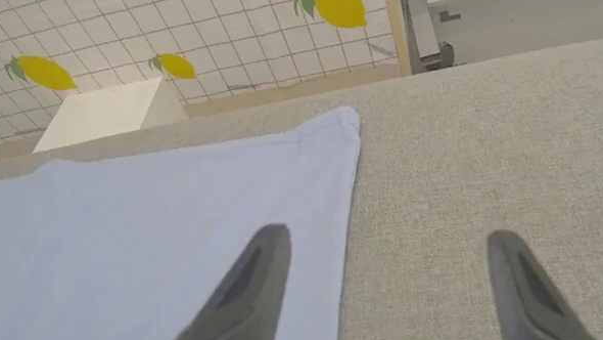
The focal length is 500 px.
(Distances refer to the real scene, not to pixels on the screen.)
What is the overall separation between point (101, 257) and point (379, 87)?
0.850 feet

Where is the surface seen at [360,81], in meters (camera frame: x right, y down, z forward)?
(0.121, -0.176, 1.006)

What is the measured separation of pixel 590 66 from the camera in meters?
0.377

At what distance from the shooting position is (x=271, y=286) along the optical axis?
92 millimetres

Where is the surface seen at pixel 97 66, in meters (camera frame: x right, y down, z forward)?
(-0.389, -0.200, 1.043)

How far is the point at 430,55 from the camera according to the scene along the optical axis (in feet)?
3.109

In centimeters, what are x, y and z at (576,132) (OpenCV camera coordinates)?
(19.1, -2.6, 32.7)

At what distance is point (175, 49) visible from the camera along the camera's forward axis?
998mm

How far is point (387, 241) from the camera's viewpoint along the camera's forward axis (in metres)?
0.308

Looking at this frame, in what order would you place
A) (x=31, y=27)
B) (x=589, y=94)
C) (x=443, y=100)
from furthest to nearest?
(x=31, y=27)
(x=443, y=100)
(x=589, y=94)

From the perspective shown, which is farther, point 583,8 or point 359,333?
point 583,8

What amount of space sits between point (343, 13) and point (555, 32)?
17.28 inches

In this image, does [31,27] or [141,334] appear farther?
[31,27]

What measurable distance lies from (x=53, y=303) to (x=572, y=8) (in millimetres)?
1073

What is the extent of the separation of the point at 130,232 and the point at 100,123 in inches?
26.26

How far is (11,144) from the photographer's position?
3.985ft

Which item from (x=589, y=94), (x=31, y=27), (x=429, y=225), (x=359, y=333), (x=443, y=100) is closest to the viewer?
(x=359, y=333)

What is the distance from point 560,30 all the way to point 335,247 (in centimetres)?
89.1

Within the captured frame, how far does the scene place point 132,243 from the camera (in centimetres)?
37.6

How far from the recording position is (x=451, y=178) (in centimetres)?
33.0

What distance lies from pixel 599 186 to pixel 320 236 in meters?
0.178

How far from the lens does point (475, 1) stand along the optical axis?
1.066 m

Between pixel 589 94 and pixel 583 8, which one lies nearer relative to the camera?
pixel 589 94
